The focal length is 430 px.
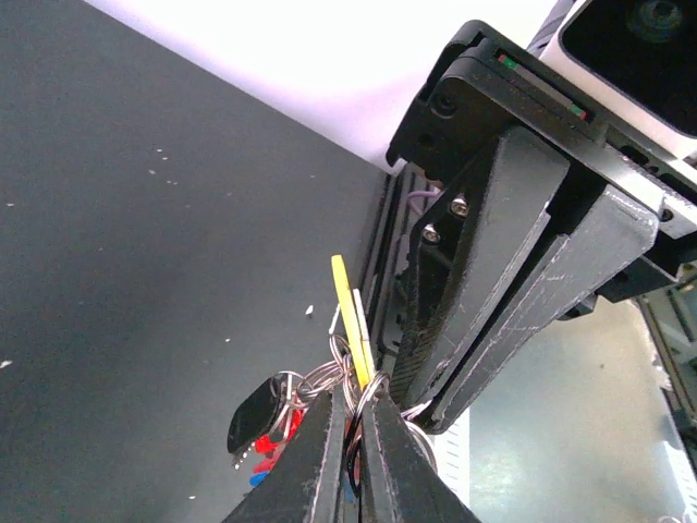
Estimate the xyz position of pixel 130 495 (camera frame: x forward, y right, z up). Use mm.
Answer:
(285, -148, -155)

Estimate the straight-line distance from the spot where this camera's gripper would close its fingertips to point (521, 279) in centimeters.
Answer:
5.4

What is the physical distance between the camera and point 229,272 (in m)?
0.434

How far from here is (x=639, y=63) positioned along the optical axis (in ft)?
0.294

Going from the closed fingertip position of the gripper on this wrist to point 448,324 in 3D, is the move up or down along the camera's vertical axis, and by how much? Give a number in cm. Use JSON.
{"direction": "up", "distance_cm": 1.8}

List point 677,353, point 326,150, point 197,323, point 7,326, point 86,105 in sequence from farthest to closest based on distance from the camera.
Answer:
point 677,353, point 326,150, point 86,105, point 197,323, point 7,326

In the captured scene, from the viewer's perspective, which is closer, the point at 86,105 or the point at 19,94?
the point at 19,94

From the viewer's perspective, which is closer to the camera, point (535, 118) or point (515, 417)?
point (535, 118)

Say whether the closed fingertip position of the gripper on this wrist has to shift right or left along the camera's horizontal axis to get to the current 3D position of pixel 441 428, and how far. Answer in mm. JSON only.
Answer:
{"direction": "right", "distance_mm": 22}

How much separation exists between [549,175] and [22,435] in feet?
1.123

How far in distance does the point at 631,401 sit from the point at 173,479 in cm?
62.6

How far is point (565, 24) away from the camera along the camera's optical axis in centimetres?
9.1

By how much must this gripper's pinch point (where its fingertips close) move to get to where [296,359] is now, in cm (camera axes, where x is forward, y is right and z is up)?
(31.3, -5.1, -5.7)

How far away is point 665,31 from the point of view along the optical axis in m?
0.081

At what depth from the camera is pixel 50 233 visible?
371 millimetres

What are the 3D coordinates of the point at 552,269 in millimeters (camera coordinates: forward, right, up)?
(108, 51, -1)

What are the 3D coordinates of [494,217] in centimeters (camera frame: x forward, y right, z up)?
(10.8, 3.7, 1.2)

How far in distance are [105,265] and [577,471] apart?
544mm

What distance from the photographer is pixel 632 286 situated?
0.144 metres

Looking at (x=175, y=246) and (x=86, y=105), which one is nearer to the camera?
(x=175, y=246)

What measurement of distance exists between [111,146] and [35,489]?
1.122 feet

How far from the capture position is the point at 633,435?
572 millimetres

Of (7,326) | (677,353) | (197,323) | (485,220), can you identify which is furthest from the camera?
(677,353)

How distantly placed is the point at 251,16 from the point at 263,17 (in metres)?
0.019

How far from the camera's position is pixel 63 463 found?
0.913 ft

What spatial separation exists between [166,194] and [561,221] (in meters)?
0.432

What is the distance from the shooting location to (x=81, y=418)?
298mm
